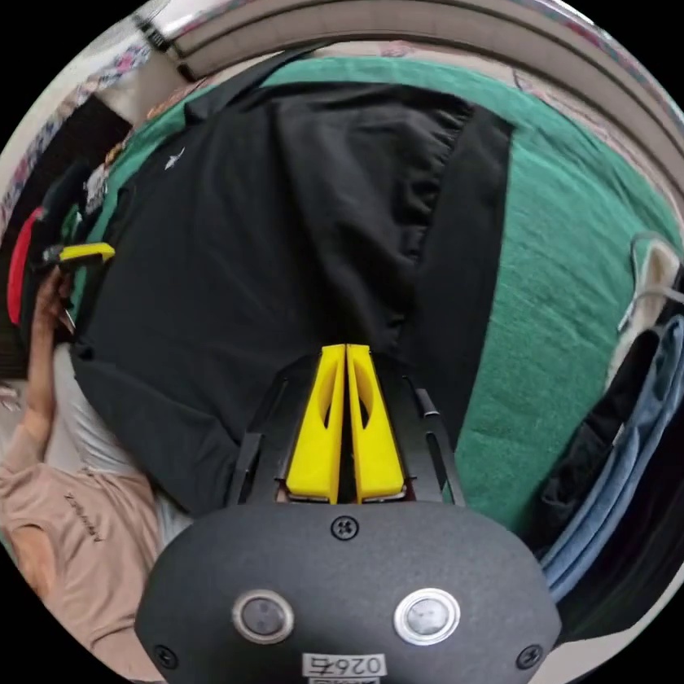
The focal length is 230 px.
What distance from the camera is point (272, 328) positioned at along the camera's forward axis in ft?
0.77

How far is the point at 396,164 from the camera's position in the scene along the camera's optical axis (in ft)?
0.71

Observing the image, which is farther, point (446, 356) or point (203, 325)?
point (203, 325)

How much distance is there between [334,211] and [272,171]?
5.86 inches

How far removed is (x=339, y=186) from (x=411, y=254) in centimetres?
11.6

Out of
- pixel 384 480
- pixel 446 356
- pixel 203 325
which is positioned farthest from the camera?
pixel 203 325

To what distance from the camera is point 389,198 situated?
21.3 centimetres

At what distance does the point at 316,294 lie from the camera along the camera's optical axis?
22.4cm

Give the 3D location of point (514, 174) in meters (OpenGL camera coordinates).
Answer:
(0.221, 0.224, -0.200)

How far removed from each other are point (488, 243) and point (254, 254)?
0.859 ft

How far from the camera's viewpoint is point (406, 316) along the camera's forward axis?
7.67 inches

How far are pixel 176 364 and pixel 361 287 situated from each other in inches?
10.12

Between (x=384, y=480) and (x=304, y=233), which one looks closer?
(x=384, y=480)

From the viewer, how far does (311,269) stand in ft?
0.75

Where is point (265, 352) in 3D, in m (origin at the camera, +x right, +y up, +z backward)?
(-0.081, -0.011, -0.235)

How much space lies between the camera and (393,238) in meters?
0.20

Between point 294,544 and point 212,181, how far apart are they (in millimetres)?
442

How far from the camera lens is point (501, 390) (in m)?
0.19

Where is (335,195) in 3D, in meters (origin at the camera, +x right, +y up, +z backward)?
(-0.009, 0.157, -0.220)

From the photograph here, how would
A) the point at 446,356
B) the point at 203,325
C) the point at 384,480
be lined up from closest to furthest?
the point at 384,480 → the point at 446,356 → the point at 203,325

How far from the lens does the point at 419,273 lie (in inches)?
7.70

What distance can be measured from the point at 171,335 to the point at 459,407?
1.199ft
